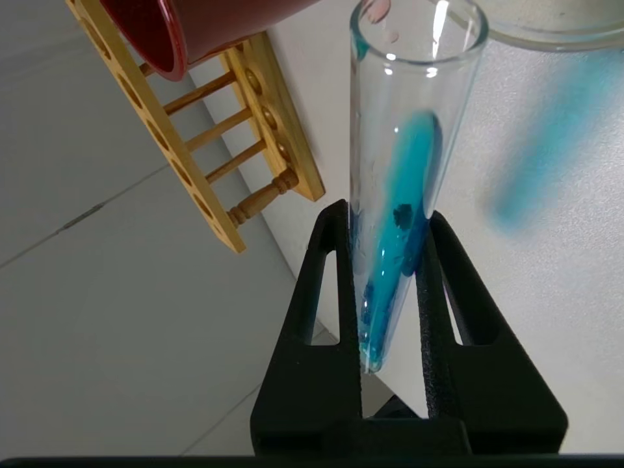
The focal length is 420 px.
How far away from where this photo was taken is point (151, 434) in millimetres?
649

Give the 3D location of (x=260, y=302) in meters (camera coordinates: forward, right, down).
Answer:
(0.681, -0.079, 0.109)

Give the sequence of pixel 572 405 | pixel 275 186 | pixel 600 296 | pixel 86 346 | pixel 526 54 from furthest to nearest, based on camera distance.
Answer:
pixel 86 346
pixel 275 186
pixel 572 405
pixel 600 296
pixel 526 54

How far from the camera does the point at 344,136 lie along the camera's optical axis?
0.268m

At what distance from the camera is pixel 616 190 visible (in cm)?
13.3

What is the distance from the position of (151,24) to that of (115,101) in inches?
13.46

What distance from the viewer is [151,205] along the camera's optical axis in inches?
20.71

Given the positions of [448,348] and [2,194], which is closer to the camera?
[448,348]

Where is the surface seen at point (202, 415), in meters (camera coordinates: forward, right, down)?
(0.692, -0.175, 0.293)

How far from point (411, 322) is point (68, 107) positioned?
40.0 centimetres

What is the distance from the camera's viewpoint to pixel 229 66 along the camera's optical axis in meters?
0.310

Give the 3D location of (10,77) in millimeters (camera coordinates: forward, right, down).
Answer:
(407, -277, -145)

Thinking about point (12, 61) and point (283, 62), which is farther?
point (12, 61)

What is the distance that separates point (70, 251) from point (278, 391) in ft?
1.636

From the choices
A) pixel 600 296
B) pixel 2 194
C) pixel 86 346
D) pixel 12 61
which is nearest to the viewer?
pixel 600 296

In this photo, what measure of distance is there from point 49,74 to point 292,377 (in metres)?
0.459

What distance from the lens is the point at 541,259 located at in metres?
0.184

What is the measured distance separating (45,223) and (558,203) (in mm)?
494

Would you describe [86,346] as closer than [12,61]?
No

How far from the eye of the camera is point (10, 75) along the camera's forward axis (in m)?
0.405

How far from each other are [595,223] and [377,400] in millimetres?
952

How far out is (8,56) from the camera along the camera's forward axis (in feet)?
1.309

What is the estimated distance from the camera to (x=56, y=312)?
0.512 m
